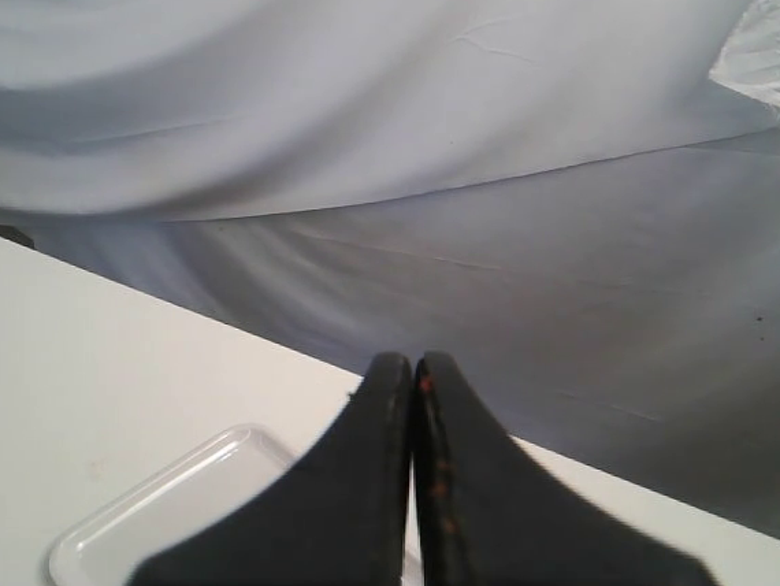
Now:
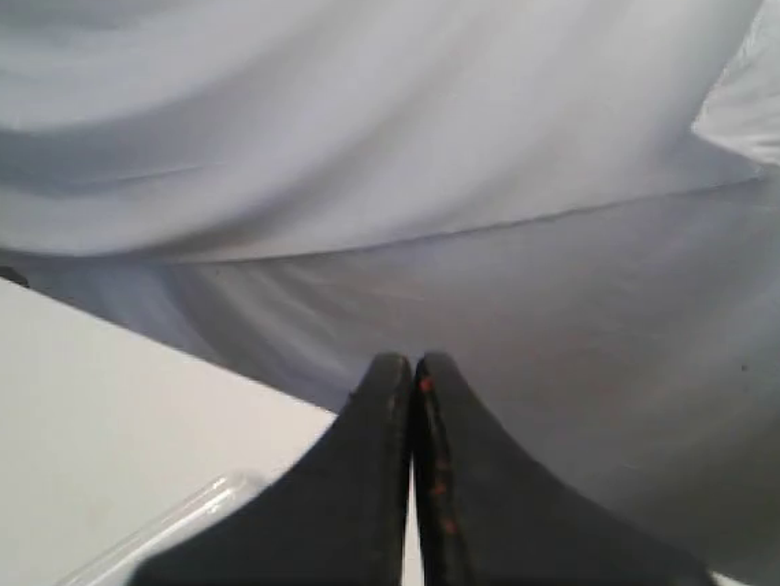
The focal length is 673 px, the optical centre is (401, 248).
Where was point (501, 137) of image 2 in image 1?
[510, 87]
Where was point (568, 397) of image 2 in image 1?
[577, 353]
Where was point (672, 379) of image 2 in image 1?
[683, 335]
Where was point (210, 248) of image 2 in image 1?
[213, 206]
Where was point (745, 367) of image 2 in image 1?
[758, 322]
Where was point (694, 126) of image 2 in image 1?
[712, 73]
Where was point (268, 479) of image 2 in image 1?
[274, 436]
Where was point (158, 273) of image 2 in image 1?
[161, 231]
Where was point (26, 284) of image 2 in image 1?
[31, 244]
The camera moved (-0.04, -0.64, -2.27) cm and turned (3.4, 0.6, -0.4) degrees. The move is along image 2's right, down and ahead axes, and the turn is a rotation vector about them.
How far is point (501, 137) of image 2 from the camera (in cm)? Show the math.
Match in image 1: (510, 87)
Lens distortion: small
Corrected for the turn = (510, 87) rotated by (-3.4, -0.6, 0.4) degrees = (502, 130)
Parallax in y = 130 - 137 = -7 px, too small to triangulate
Depth: about 107.3 cm
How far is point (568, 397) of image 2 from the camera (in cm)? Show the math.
Match in image 1: (577, 353)
Lens distortion: small
Corrected for the turn = (577, 353) rotated by (-3.4, -0.6, 0.4) degrees = (571, 395)
Parallax in x = 571 - 568 = 3 px, too small to triangulate
Depth: about 124.4 cm
